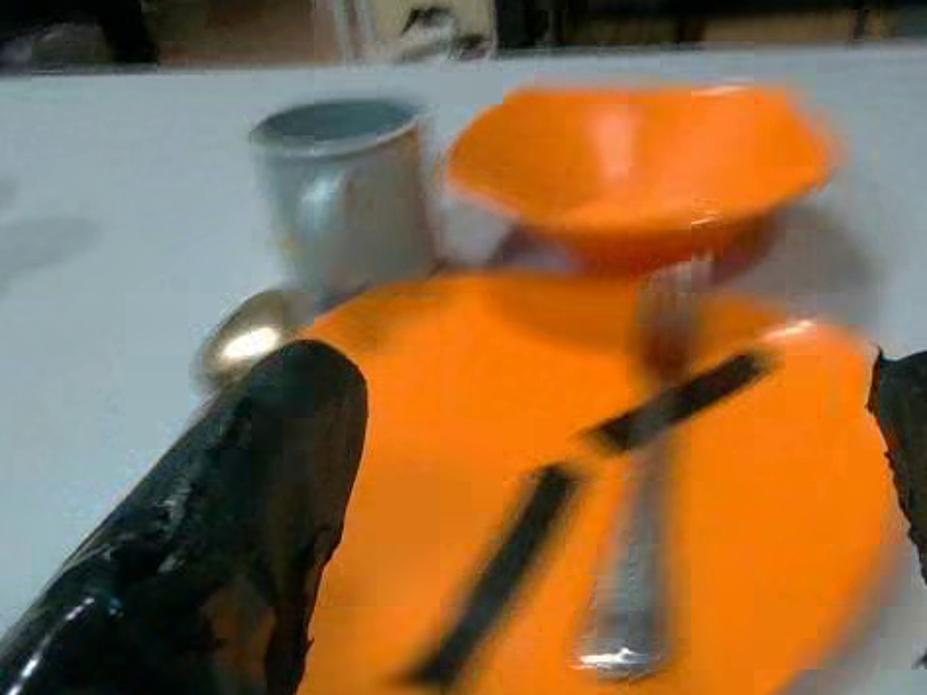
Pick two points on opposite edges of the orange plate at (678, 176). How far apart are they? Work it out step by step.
True size: about 16.2 cm
Edge pixels: (454, 180), (827, 175)
Apparent size = sqrt((827 - 454)^2 + (180 - 175)^2) = 373 px
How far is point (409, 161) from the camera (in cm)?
35.2
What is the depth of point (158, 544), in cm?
6.1
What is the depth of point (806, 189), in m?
0.33
